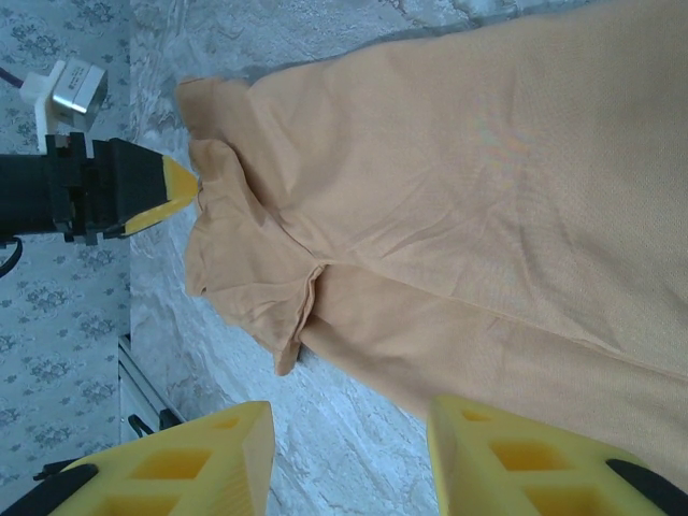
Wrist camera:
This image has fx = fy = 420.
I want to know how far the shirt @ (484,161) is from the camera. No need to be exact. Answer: approx. 20 cm
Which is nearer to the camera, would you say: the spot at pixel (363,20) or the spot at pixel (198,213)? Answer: the spot at pixel (363,20)
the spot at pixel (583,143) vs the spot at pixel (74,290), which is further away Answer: the spot at pixel (74,290)
